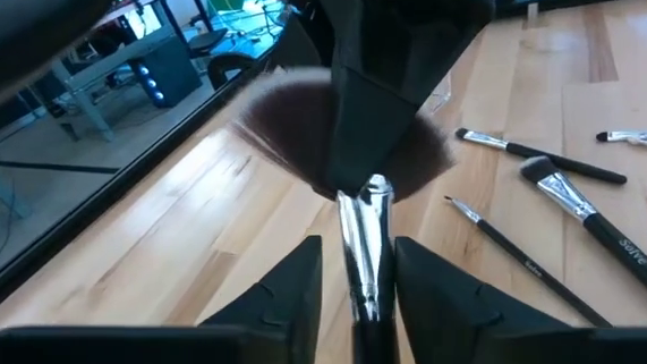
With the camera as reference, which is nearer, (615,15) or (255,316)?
(255,316)

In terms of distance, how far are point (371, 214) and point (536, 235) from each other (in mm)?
178

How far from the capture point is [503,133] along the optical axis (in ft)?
1.071

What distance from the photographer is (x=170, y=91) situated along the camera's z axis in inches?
140.02

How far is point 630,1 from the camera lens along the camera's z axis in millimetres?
455

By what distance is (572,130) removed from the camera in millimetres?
301

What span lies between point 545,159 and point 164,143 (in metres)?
0.463

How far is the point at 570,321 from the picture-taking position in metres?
0.188

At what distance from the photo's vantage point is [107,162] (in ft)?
9.463

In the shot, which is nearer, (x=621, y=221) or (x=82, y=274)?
(x=621, y=221)

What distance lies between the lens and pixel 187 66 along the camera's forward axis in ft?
12.020

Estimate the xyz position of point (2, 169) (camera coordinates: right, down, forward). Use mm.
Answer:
(-3013, -117, 3442)

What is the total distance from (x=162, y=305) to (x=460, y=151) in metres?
0.285

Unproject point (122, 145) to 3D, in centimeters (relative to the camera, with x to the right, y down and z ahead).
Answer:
(-168.1, -30.4, 308.3)

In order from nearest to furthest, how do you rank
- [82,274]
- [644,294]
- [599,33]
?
[644,294] < [82,274] < [599,33]

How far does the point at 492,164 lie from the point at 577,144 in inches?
2.57

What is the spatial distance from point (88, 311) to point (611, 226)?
1.319 feet

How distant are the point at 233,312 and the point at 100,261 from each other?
1.238 ft

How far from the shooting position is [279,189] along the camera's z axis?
36.3 cm

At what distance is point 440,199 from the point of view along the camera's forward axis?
0.286m

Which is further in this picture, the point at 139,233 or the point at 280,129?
the point at 139,233

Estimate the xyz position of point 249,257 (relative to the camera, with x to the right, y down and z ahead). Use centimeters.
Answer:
(-6.1, 6.2, 30.1)

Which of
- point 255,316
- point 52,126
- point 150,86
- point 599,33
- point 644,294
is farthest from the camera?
point 52,126
